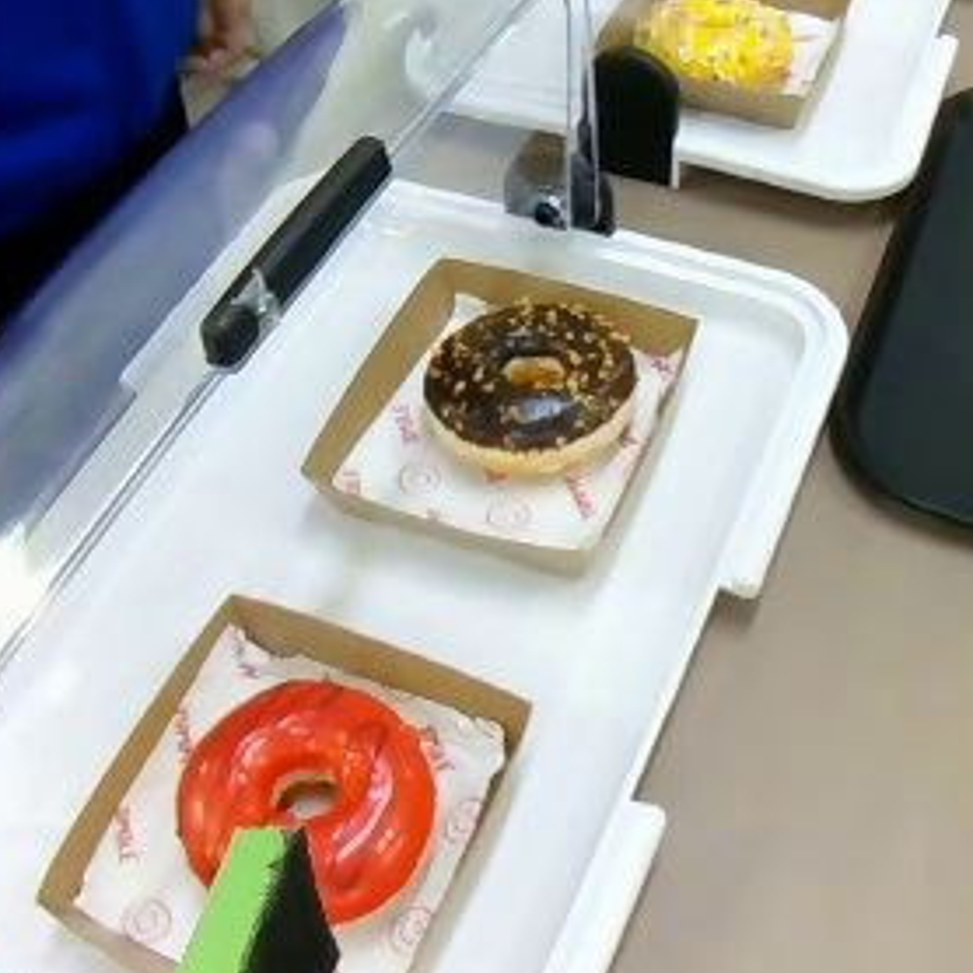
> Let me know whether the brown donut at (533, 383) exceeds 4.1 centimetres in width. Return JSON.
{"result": true}
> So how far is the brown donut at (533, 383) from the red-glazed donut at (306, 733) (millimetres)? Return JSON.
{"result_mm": 193}
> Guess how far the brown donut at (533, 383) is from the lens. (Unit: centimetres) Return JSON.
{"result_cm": 55.0}
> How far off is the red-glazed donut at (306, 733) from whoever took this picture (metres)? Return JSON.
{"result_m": 0.433}
